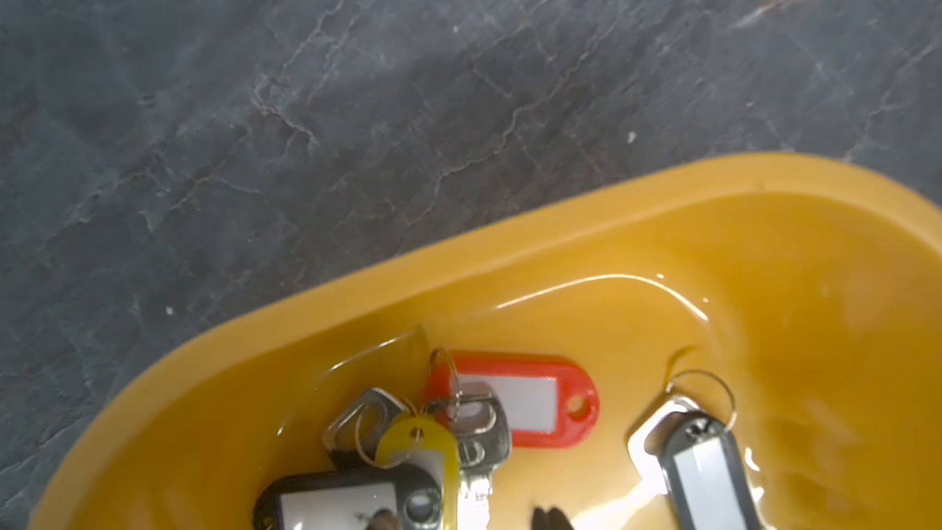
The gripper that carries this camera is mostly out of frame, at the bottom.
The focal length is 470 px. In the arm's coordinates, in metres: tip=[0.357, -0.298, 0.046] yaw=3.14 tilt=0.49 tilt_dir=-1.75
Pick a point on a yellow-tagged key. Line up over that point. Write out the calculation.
Yellow-tagged key: pixel (415, 437)
Where the gripper would land: (456, 472)
Error right in the picture ≈ -0.010 m
Error up in the picture ≈ 0.008 m
Picture right, in the arm's axes = (cos(yaw), sin(yaw)) = (cos(3.14), sin(3.14)) = (-1.000, 0.002)
Picture up, in the arm's axes = (-sin(yaw), cos(yaw)) = (-0.002, -1.000)
Move = error right × picture right + error up × picture up = -0.010 × (-1.000, 0.002) + 0.008 × (-0.002, -1.000) = (0.010, -0.008) m
Target = tip + move = (0.357, -0.298) + (0.010, -0.008) = (0.367, -0.306) m
Length of the move = √(0.010² + (-0.008)²) = 0.013 m
Already lined up (within 0.02 m)? 0.013 < 0.02, so yes
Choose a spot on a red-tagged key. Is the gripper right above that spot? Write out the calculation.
Red-tagged key: pixel (546, 393)
Where the gripper would land: (456, 472)
Error right in the picture ≈ 0.025 m
Error up in the picture ≈ 0.017 m
Picture right, in the arm's axes = (cos(yaw), sin(yaw)) = (cos(3.14), sin(3.14)) = (-1.000, 0.002)
Picture up, in the arm's axes = (-sin(yaw), cos(yaw)) = (-0.002, -1.000)
Move = error right × picture right + error up × picture up = 0.025 × (-1.000, 0.002) + 0.017 × (-0.002, -1.000) = (-0.025, -0.017) m
Target = tip + move = (0.357, -0.298) + (-0.025, -0.017) = (0.332, -0.315) m
Length of the move = √((-0.025)² + (-0.017)²) = 0.030 m
Lined up (within 0.02 m)? 0.030 ≥ 0.02, so no
